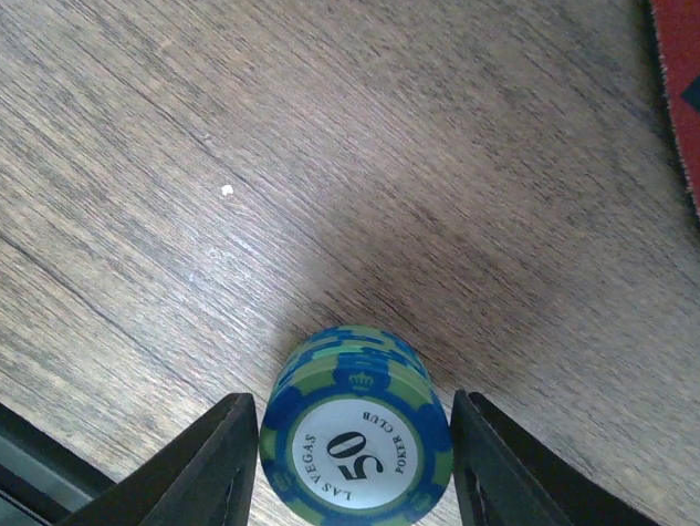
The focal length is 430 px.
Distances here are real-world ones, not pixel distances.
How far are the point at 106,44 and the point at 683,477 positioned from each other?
17.3cm

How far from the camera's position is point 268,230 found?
10.3 centimetres

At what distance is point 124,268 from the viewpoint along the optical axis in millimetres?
109

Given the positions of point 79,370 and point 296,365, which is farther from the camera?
point 79,370

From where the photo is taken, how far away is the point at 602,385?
104 mm

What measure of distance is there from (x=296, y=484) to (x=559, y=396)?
0.216 feet

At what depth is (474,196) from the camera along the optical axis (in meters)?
0.097

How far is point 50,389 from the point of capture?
0.119m

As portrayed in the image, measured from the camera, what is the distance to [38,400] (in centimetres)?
12.1

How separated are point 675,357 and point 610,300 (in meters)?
0.021

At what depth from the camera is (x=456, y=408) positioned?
3.57 inches

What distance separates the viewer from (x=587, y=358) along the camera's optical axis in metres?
0.103

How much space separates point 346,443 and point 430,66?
80mm

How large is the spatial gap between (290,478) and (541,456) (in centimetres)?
5.1

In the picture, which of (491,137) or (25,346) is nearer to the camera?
(491,137)

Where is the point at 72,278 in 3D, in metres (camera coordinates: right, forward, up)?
(-0.073, 0.111, -0.004)

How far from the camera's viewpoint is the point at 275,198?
10.1 cm

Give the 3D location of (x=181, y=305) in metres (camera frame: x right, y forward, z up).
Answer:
(-0.043, 0.110, -0.011)

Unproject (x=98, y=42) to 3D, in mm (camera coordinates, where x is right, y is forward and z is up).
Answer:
(-58, 97, 51)
